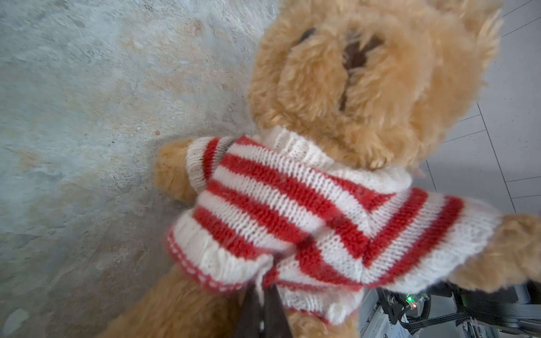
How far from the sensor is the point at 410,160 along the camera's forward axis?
3.74 inches

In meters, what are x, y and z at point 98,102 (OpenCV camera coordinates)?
(-0.110, -0.049, 0.128)

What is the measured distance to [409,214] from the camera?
3.26 inches

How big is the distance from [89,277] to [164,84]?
0.451 feet

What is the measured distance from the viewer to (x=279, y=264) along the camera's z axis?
83mm

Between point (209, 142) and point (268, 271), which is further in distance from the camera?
point (209, 142)

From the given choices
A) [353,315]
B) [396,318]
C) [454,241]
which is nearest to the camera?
[454,241]

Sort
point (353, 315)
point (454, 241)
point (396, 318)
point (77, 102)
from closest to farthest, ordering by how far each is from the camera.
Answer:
point (454, 241) < point (353, 315) < point (77, 102) < point (396, 318)

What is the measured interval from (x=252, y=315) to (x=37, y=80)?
170 millimetres

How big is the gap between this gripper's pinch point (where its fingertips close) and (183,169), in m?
0.078

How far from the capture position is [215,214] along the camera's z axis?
0.079 meters

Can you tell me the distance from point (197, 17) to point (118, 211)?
0.193m

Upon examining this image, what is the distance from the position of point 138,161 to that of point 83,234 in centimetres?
5.1

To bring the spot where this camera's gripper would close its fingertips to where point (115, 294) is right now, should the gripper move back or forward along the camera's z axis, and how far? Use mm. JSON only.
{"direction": "forward", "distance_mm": 18}

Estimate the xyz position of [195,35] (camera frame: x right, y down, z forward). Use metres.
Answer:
(-0.066, -0.134, 0.188)

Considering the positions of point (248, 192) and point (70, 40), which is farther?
point (70, 40)

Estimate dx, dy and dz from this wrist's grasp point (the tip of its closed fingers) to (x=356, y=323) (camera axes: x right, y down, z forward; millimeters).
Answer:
(51, 19, 4)

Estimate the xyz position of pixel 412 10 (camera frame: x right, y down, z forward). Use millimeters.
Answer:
(70, -73, 88)

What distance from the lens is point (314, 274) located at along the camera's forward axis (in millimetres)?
83

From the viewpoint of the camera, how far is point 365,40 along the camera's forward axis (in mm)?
82

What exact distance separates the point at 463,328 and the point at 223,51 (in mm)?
876

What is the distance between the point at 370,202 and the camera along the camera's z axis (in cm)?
8.4

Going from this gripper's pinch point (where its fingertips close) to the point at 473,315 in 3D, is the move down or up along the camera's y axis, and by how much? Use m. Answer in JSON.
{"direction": "down", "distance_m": 0.128}

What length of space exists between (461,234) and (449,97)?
59 mm

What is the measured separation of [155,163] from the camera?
0.137 meters

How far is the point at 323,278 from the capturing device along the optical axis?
0.085 meters

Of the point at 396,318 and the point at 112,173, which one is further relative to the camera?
the point at 396,318
